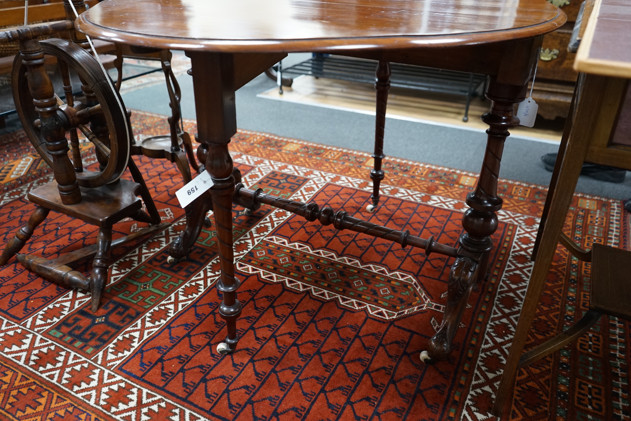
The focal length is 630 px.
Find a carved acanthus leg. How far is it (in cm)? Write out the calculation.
Location: (477, 219)
Endpoints: (440, 360), (511, 85)
Size in pixels = sqrt((511 - 440)^2 + (360 - 85)^2) = 284 px
Physical size: about 66.2 cm
Distance = focal length * physical size / size in pixels = 630 * 66.2 / 284 = 146.9 cm
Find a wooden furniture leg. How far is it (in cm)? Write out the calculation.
Location: (553, 223)
Endpoints: (497, 415), (595, 76)
Size in pixels = sqrt((595 - 497)^2 + (415 - 76)^2) = 353 px
Physical size: about 61.1 cm
Distance = focal length * physical size / size in pixels = 630 * 61.1 / 353 = 109.0 cm
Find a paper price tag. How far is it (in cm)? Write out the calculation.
Location: (194, 189)
Endpoints: (180, 201), (209, 176)
Size in pixels = sqrt((209 - 180)^2 + (201 - 176)^2) = 38 px
Physical size: about 7.8 cm
Distance = focal length * physical size / size in pixels = 630 * 7.8 / 38 = 129.3 cm
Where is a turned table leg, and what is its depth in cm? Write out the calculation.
Location: (222, 178)
Endpoints: (212, 55), (222, 353)
Size in pixels = sqrt((222 - 212)^2 + (353 - 55)^2) = 298 px
Physical size: about 59.6 cm
Distance = focal length * physical size / size in pixels = 630 * 59.6 / 298 = 126.0 cm
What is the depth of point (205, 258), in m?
1.80
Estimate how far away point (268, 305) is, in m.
1.62
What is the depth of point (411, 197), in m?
2.18
